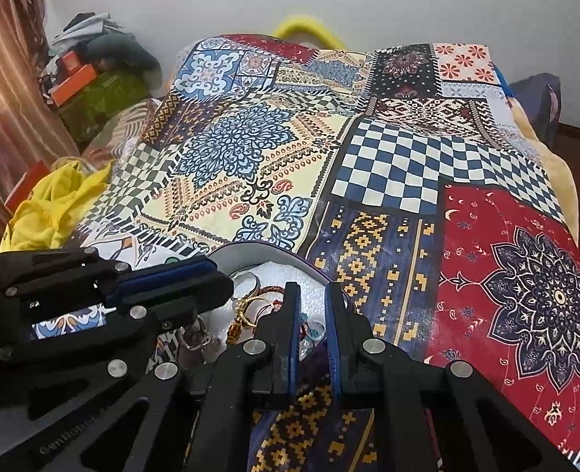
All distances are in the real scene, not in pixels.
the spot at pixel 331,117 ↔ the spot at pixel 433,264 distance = 187 mm
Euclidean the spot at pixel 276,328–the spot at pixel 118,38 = 1770 mm
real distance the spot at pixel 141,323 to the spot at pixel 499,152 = 340 mm
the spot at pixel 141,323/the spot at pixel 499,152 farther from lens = the spot at pixel 499,152
